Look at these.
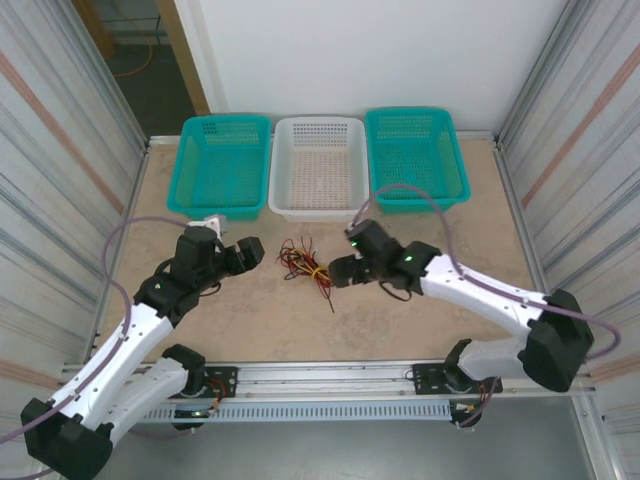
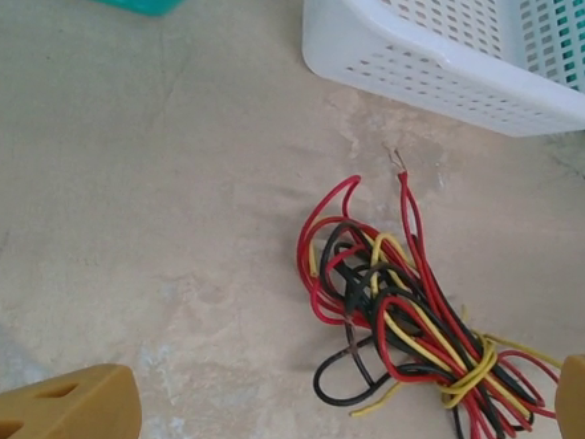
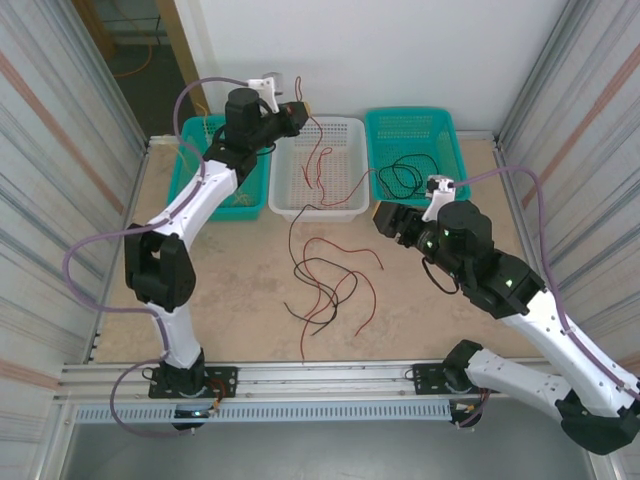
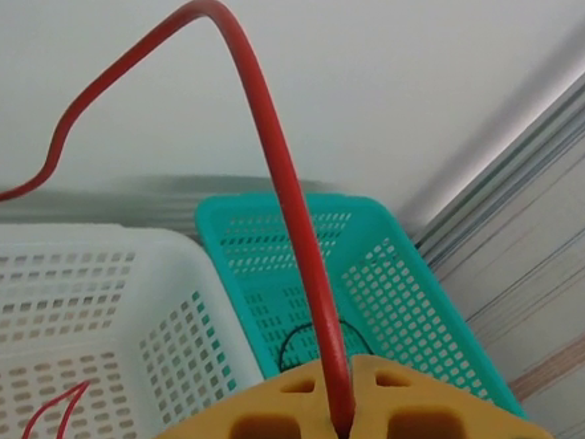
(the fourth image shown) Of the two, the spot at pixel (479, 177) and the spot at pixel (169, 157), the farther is the spot at pixel (479, 177).
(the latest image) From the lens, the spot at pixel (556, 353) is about 68.4 centimetres away.
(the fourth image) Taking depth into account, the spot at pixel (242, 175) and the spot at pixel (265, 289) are 12.6 centimetres apart.
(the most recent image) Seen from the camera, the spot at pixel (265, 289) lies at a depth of 56.9 centimetres.
